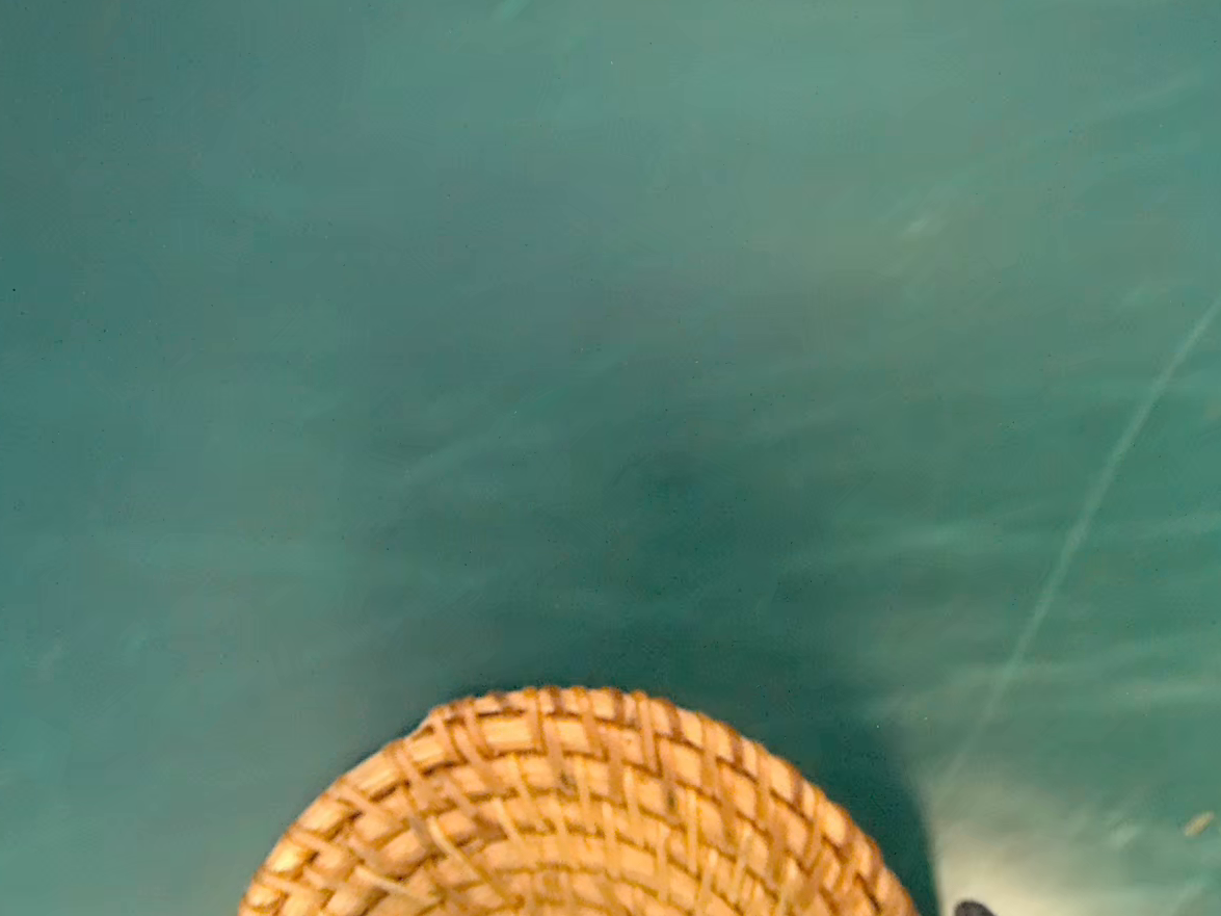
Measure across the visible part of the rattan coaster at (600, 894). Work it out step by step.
True span ≈ 8.5 cm
Edge pixels: (246, 894), (907, 894)
Span in pixels = 907 − 246 = 661 px
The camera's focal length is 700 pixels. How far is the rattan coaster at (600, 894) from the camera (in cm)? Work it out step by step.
Distance from the camera = focal length × true span / span in pixels = 700 × 8.5 / 661 = 9.0 cm
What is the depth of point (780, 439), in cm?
9.5
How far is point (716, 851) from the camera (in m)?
0.09
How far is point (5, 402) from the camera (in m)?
0.10
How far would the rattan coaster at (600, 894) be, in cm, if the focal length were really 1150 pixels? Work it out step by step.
Distance from the camera = focal length × true span / span in pixels = 1150 × 8.5 / 661 = 14.8 cm
